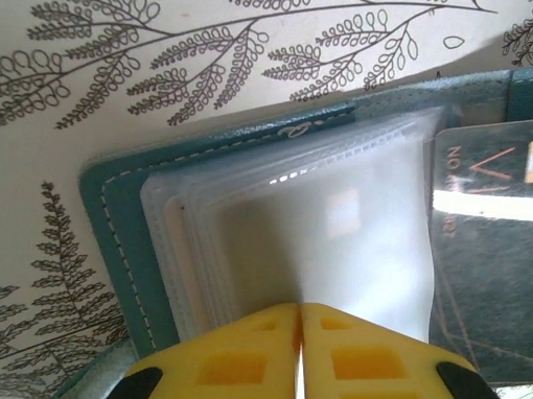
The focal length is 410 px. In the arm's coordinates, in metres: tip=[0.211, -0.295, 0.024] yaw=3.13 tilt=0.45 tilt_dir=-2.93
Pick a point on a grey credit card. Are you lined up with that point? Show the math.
Grey credit card: pixel (527, 192)
Going straight down, the gripper lands at: (278, 293)
Error right in the image ~ 0.058 m
Error up in the image ~ 0.025 m
Image right, in the arm's axes = (cos(yaw), sin(yaw)) = (cos(3.13), sin(3.13)) = (-1.000, 0.012)
Image up, in the arm's axes = (-sin(yaw), cos(yaw)) = (-0.012, -1.000)
Move = error right * image right + error up * image up = 0.058 * (-1.000, 0.012) + 0.025 * (-0.012, -1.000) = (-0.058, -0.024) m
Target = tip + move = (0.211, -0.295) + (-0.058, -0.024) = (0.153, -0.319) m
Length of the move = sqrt((-0.058)**2 + (-0.024)**2) = 0.063 m
Lined up (within 0.02 m)? 0.063 >= 0.02, so no
